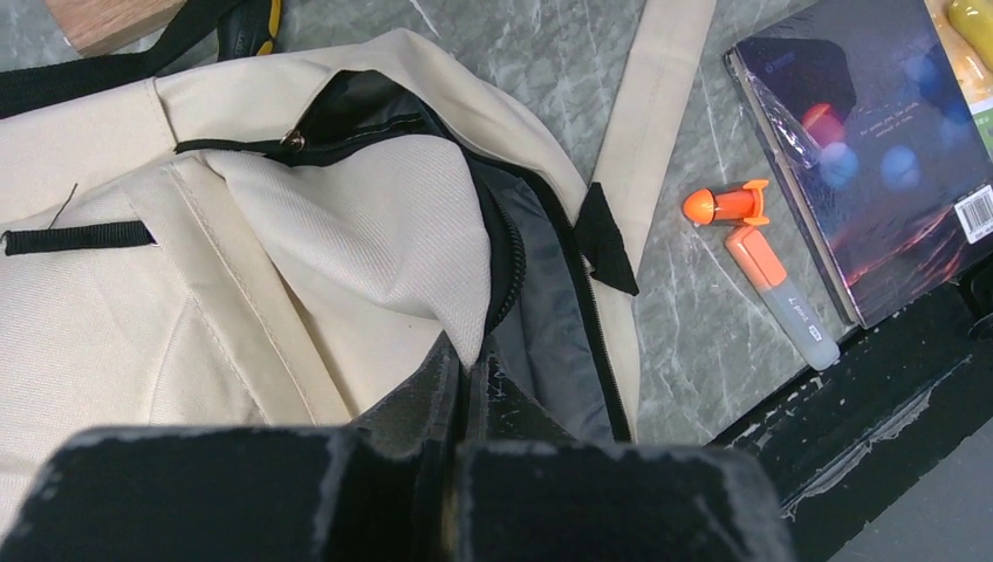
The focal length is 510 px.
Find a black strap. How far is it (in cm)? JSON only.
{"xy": [597, 233], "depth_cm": 29.3}
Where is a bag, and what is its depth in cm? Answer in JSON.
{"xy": [194, 240], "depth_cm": 23.1}
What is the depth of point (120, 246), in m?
0.242
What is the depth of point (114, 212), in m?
0.241
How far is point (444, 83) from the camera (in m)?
0.270
